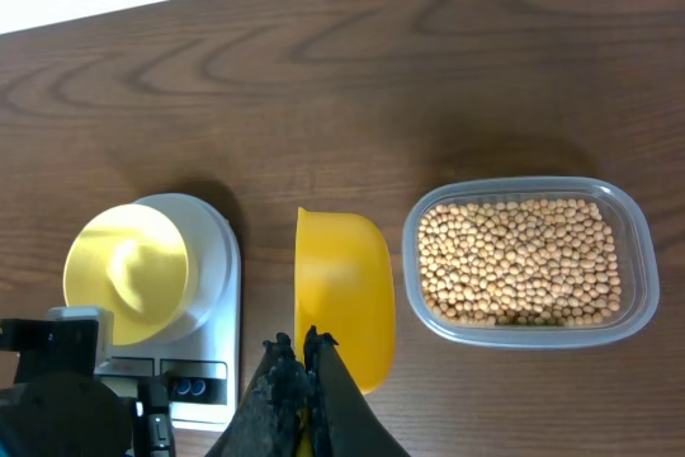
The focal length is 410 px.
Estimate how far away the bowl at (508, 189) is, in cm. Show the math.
Real span ≈ 12.3 cm
Edge pixels: (530, 177), (530, 348)
Span in the image = 348 - 177 = 171 px
Distance = focal length × real span / span in the image = 410 × 12.3 / 171 = 29.5 cm
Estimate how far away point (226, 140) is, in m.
0.448
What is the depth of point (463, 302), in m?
0.307
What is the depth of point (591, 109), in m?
0.373
